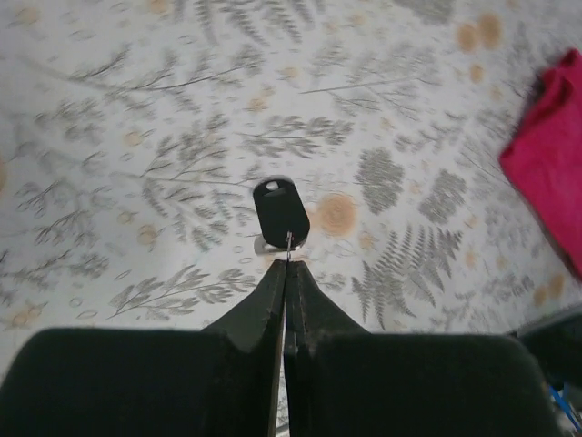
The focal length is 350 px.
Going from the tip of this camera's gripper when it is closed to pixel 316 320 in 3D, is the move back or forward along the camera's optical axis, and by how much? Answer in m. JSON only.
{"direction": "back", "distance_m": 0.067}

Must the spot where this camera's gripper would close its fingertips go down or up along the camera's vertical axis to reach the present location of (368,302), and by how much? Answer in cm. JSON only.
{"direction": "down", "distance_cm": 5.9}

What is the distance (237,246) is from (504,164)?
1.100ft

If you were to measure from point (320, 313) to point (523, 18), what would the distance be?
506mm

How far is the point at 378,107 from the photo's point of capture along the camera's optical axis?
333 mm

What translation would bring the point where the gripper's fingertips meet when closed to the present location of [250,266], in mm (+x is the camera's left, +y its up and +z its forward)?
(31, -16, 137)

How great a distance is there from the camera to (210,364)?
0.032 meters

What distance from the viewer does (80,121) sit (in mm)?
226

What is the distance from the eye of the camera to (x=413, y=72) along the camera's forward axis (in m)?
0.349

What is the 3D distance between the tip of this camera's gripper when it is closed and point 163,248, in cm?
13.9

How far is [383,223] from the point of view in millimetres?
345

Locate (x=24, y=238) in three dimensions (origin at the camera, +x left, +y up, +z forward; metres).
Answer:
(0.168, -0.009, 0.217)

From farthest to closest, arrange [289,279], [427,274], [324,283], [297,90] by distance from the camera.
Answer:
1. [427,274]
2. [324,283]
3. [297,90]
4. [289,279]

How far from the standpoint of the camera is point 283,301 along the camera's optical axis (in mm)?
98

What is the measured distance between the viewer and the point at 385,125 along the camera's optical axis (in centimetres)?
33.8

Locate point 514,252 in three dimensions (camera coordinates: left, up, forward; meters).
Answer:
(-0.281, -0.037, 0.445)

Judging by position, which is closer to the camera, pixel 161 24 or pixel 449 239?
pixel 161 24

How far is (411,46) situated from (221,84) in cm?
20.1

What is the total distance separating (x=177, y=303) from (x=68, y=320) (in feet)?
0.230

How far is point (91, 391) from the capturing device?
30 millimetres

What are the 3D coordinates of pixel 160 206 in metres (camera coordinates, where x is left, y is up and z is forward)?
(0.095, 0.012, 0.252)

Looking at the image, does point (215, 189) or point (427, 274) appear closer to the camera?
point (215, 189)

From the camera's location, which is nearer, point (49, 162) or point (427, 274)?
point (49, 162)

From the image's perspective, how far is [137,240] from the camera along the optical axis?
0.247 metres

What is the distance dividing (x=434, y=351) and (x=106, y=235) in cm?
24.8

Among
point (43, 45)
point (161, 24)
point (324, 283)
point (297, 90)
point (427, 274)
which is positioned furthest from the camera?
point (427, 274)

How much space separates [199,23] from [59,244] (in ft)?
0.597
